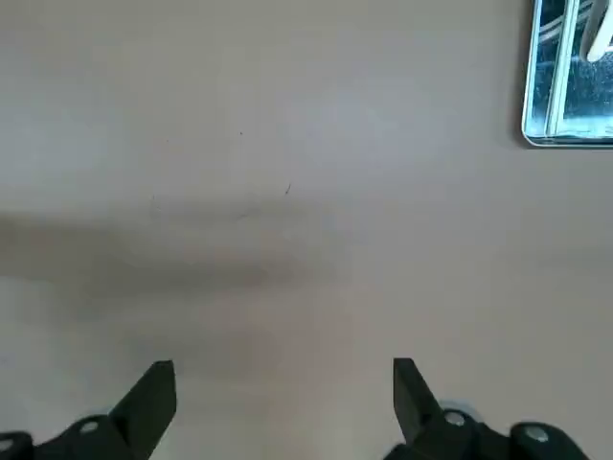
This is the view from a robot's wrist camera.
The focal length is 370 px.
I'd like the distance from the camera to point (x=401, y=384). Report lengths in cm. 12.5 centimetres.
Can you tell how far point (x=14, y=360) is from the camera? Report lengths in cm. 57.5 centimetres.
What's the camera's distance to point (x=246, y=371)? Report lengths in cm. 57.2 centimetres.
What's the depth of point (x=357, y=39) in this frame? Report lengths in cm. 48.3 centimetres.
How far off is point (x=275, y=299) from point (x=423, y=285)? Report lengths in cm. 21.9 centimetres.
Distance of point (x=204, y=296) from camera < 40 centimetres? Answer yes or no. No.
